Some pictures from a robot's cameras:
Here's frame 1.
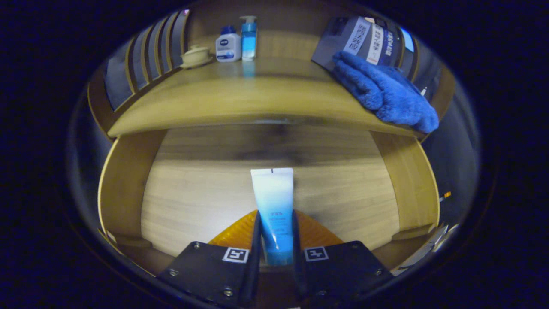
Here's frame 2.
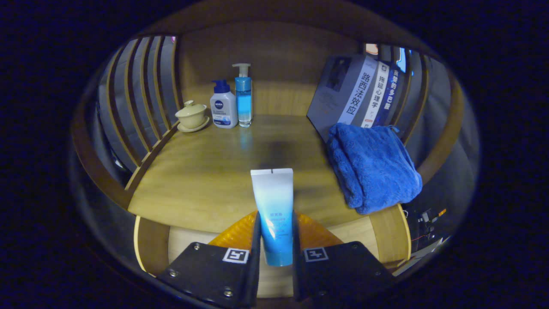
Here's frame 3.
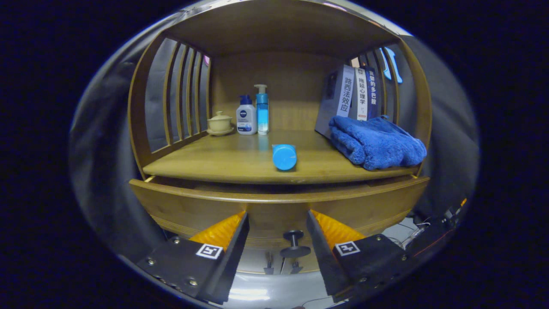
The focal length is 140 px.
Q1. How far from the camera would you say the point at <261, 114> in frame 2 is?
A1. 40.7 cm

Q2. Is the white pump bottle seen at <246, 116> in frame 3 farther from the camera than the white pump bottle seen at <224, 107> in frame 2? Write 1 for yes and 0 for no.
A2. 1

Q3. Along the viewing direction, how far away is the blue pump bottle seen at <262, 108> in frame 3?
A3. 40.4 cm

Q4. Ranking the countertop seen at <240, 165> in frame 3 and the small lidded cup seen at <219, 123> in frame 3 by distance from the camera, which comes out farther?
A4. the small lidded cup

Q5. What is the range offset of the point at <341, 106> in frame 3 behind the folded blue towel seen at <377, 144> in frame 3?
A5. 14.8 cm

